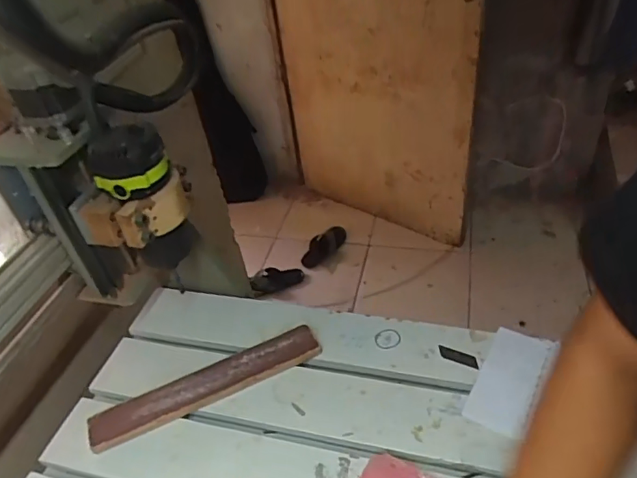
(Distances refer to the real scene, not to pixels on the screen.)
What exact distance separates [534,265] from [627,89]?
0.742 meters

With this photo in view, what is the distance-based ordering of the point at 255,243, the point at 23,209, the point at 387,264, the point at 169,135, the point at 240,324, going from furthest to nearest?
1. the point at 255,243
2. the point at 387,264
3. the point at 169,135
4. the point at 240,324
5. the point at 23,209

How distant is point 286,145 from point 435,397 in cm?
179.3

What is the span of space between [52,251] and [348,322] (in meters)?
0.392

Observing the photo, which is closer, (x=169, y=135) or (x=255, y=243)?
(x=169, y=135)

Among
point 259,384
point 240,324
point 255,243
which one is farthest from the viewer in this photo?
point 255,243

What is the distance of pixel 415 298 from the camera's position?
1.771 meters

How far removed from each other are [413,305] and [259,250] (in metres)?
0.683

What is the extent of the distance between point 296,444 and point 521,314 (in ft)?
4.227

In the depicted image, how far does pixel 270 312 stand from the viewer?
72.5cm

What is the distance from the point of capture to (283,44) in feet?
6.097

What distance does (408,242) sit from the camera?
77.20 inches

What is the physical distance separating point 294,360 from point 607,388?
1.273 feet

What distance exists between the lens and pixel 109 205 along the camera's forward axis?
55.1 centimetres

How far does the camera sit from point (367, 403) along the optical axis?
0.628 m

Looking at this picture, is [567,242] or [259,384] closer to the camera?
[259,384]

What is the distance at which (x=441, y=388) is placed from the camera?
63.2 cm

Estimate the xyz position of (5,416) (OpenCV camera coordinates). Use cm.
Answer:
(-46.7, 26.6, 74.9)

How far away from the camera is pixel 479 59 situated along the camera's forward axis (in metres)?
1.500

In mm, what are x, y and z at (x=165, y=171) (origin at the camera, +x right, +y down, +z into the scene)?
(-171, -75, 559)

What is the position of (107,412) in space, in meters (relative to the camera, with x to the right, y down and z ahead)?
(-0.265, 0.219, 0.631)

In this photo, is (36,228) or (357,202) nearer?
(36,228)

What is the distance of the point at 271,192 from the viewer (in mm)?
2313
